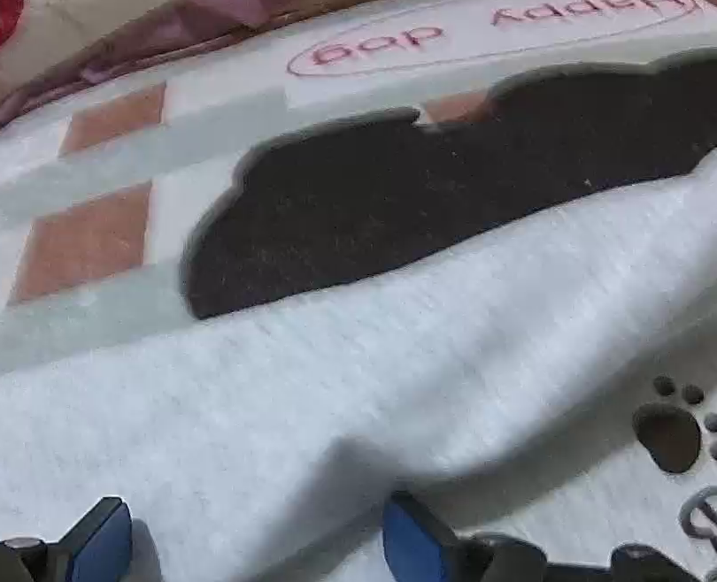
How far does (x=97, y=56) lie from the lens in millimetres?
428

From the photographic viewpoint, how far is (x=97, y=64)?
0.43m

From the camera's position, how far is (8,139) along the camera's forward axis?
0.42m

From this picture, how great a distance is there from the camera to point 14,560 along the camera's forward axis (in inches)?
3.27

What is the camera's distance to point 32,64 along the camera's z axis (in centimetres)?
42.1

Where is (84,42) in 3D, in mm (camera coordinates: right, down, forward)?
(-187, -183, 420)

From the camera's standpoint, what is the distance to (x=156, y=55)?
43.7 centimetres

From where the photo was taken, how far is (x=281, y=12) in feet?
1.42

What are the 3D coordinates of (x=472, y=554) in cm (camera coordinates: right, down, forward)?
(2.0, 4.2, 10.0)

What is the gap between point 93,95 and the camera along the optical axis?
0.43 metres

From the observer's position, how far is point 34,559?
89 millimetres
